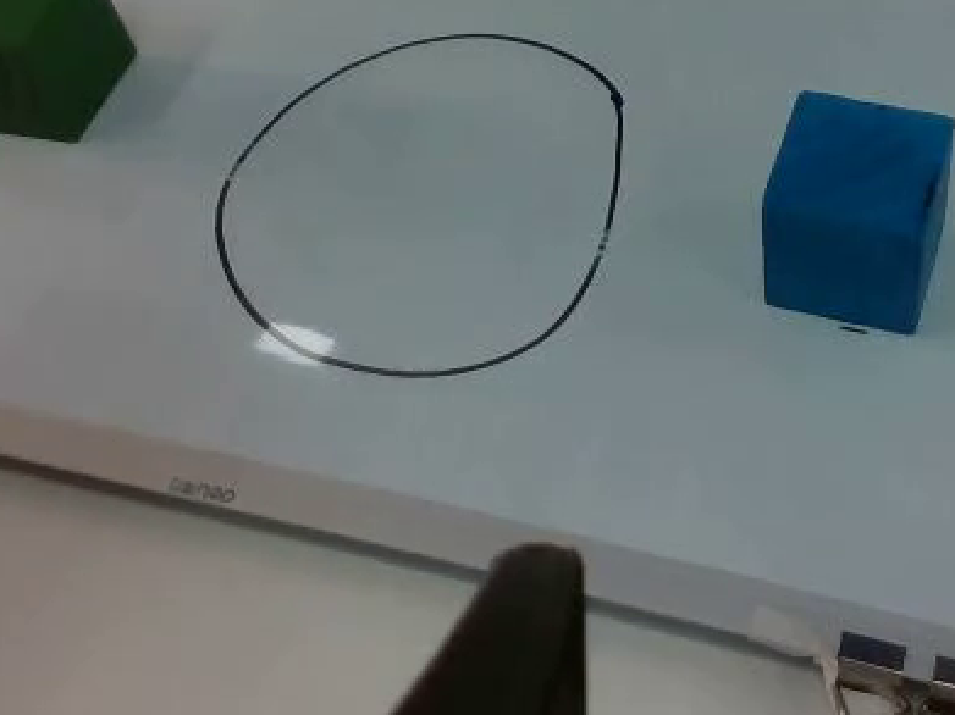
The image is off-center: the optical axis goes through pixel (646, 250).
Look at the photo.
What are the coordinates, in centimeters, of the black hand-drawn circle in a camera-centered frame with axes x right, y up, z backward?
(-7.6, 1.5, -50.8)
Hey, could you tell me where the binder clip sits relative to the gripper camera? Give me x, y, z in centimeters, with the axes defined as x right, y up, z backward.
(6.7, -11.5, -38.3)
